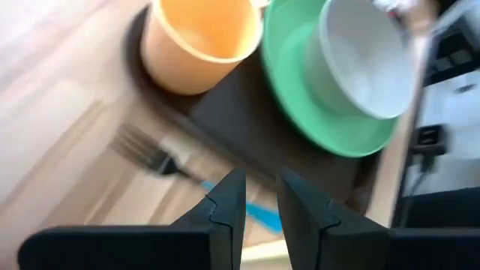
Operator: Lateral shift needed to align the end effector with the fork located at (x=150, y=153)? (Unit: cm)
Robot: Best guess: 9.8 centimeters left.
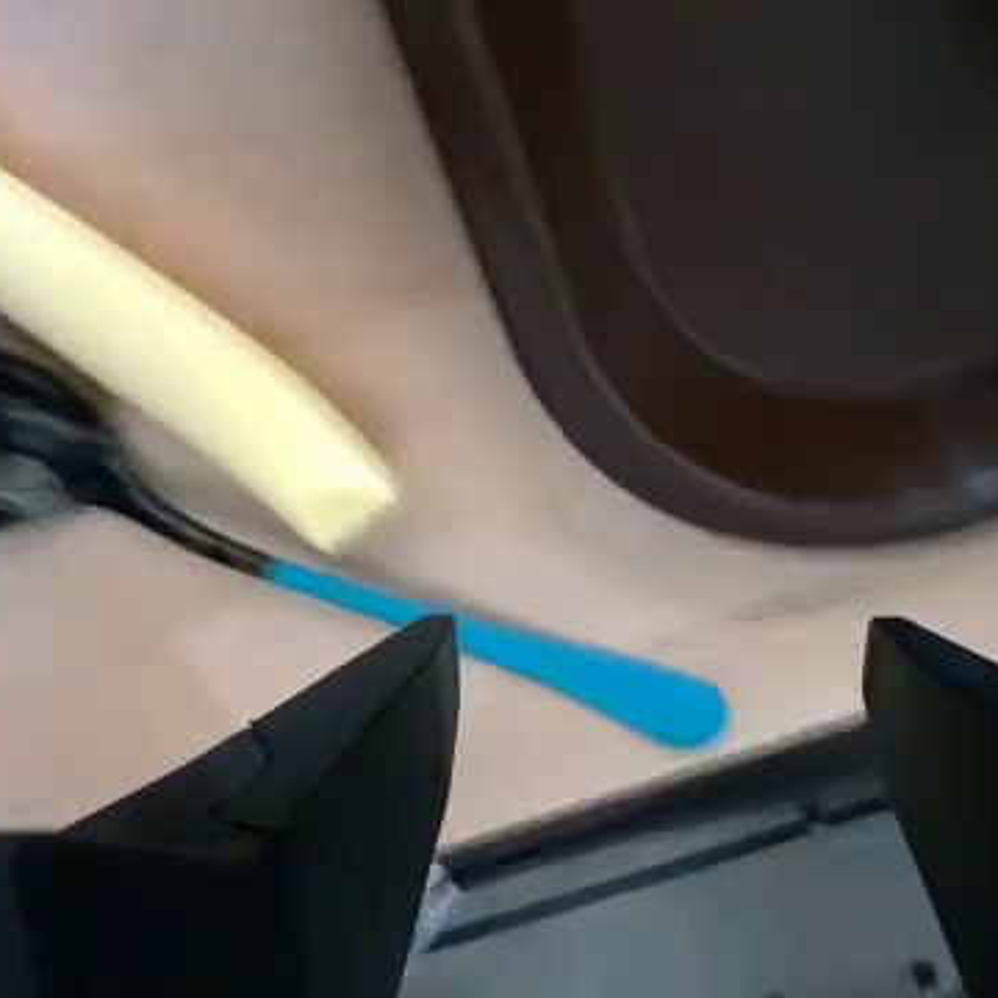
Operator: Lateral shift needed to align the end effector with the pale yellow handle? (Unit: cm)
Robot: Best guess: 8.6 centimeters left.
